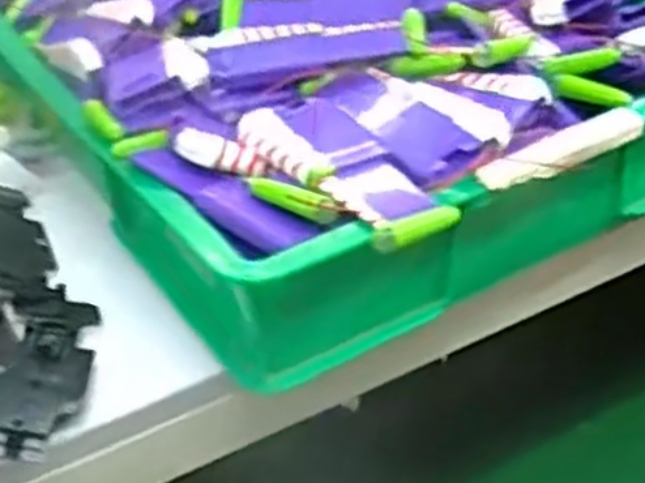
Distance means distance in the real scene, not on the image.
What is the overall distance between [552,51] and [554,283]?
5.22 inches

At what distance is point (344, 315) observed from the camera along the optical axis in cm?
44.1

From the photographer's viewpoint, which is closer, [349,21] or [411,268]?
[411,268]

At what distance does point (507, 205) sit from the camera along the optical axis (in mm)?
457

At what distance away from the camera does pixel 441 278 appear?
0.465 m

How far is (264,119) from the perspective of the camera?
1.513ft

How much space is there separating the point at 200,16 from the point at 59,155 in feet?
0.477

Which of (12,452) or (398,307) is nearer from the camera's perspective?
(12,452)

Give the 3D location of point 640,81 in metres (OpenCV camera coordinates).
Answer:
(0.180, -0.091, 0.533)

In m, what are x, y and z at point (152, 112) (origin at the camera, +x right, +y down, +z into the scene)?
(-0.088, -0.067, 0.486)

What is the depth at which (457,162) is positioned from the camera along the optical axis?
43.3cm

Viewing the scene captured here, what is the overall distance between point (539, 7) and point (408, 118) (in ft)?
0.443

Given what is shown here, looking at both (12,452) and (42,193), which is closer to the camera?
(12,452)

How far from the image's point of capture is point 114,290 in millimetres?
519

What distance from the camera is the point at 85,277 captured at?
1.721 feet

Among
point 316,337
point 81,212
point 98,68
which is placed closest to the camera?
point 316,337

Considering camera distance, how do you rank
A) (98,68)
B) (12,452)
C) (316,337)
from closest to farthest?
(12,452)
(316,337)
(98,68)

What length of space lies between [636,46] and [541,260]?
13.7cm

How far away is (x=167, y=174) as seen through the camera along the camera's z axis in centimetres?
44.6

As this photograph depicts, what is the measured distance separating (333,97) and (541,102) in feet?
0.348

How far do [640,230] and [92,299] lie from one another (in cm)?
32.3

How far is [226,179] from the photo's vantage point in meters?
0.446

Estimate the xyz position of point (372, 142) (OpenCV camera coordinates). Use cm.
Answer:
(2.4, -4.7, 45.2)
